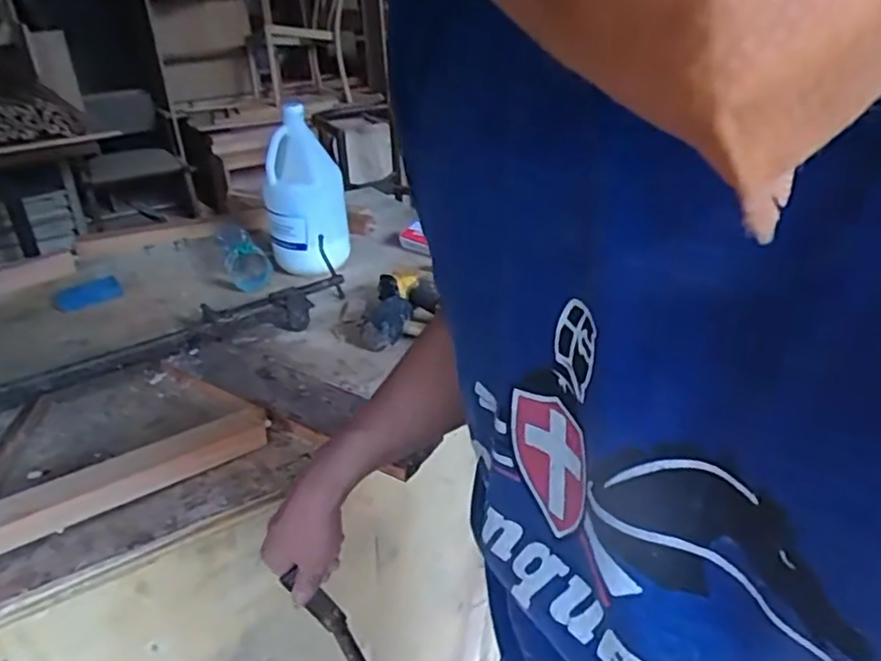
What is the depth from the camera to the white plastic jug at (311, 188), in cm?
126.3
